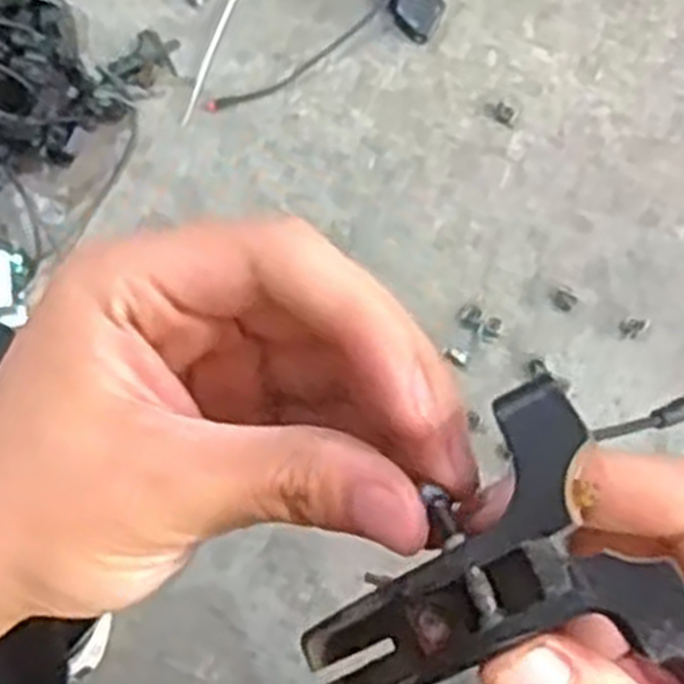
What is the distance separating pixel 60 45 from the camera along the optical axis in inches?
35.36

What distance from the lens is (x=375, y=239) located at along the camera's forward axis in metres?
0.903

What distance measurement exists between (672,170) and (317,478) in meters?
0.810

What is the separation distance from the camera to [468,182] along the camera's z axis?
92.3 centimetres

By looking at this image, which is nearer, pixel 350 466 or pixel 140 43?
pixel 350 466

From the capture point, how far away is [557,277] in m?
0.903

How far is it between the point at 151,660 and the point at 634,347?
46.6 centimetres

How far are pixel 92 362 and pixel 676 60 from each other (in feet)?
2.834

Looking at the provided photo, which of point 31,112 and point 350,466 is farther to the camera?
point 31,112

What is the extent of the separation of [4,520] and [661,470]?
0.128m

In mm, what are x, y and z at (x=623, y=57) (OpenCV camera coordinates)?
(249, -252, 959)

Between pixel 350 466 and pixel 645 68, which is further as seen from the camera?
pixel 645 68

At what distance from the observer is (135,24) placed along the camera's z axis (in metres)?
0.948

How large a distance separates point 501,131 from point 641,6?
179 mm

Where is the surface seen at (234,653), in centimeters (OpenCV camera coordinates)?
(-8.4, 24.2, 81.3)

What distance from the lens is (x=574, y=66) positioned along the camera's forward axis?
3.123 ft

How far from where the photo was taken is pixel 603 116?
0.944 meters

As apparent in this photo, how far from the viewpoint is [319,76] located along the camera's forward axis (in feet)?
3.074

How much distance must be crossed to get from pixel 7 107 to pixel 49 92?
0.125 feet

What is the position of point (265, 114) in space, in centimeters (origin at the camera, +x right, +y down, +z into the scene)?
(-6.9, -20.0, 92.7)

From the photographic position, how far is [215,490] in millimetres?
204
